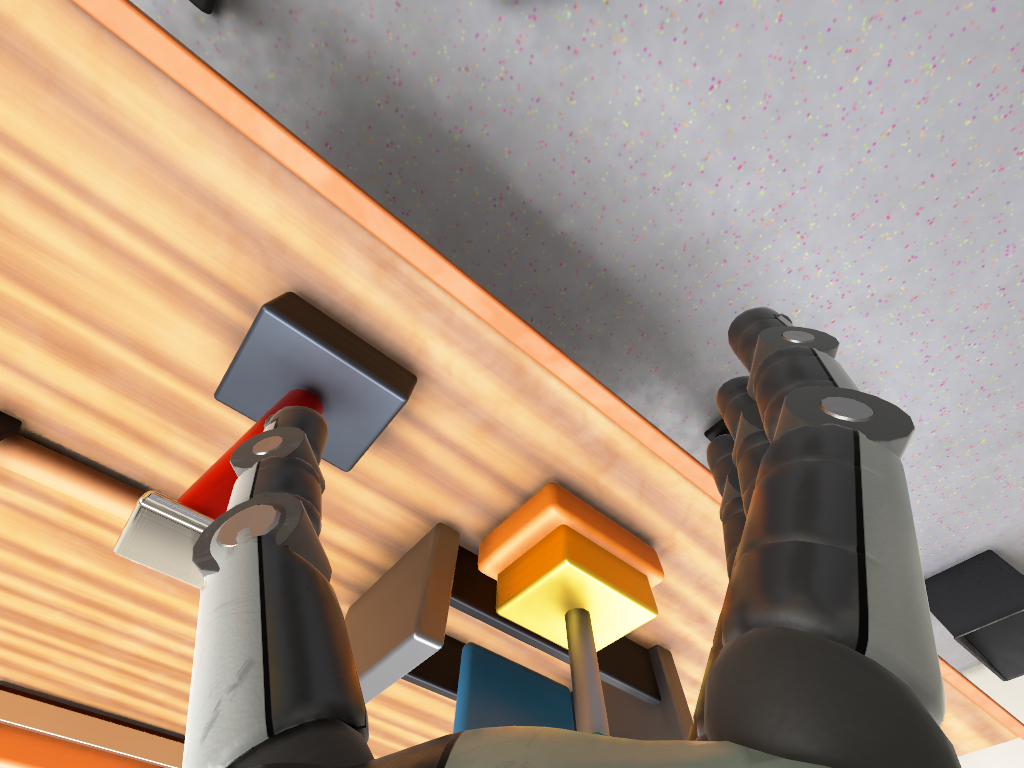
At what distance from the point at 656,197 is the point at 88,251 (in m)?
1.090

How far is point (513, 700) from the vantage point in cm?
42.9

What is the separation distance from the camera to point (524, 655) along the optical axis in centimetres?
54.5

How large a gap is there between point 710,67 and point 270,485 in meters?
1.221

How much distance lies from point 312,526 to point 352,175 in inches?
45.32

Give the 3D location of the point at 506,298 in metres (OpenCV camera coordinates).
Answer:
(-0.016, -0.253, 1.174)

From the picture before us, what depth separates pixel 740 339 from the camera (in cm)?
11.2

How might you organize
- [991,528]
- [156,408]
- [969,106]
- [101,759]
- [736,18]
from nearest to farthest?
[156,408] < [101,759] < [736,18] < [969,106] < [991,528]

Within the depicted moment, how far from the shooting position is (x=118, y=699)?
0.617 meters

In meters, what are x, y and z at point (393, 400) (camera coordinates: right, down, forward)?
(-0.091, 0.013, 0.306)

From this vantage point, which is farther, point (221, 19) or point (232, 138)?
point (221, 19)

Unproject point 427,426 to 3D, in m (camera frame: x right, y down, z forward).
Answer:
(-0.078, 0.039, 0.366)

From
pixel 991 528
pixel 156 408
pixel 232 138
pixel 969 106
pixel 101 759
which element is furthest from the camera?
pixel 991 528

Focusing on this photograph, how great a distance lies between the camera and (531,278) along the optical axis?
3.756 feet

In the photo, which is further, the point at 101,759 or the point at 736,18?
the point at 736,18

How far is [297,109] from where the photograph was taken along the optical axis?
95.8 centimetres

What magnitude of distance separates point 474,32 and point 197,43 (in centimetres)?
63.0

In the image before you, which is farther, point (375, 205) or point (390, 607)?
point (390, 607)

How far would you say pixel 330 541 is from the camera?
0.441 metres

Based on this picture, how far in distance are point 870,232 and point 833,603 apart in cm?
146.3

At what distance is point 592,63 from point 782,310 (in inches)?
33.50

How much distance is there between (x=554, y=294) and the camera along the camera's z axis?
1166 millimetres

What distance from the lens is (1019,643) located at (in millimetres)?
1758
